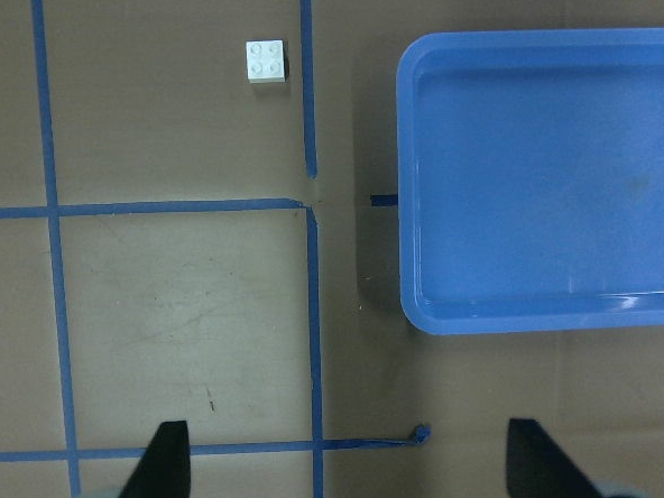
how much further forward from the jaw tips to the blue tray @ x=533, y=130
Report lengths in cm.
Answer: The blue tray: 34.4 centimetres.
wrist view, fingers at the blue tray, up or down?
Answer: Up, in the camera frame.
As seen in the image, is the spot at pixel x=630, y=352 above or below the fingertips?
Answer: In the image, the spot at pixel x=630, y=352 is above the fingertips.
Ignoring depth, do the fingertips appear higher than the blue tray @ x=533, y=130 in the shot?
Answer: No.
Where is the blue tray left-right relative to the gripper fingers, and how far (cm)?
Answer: 19.4 centimetres right or so.
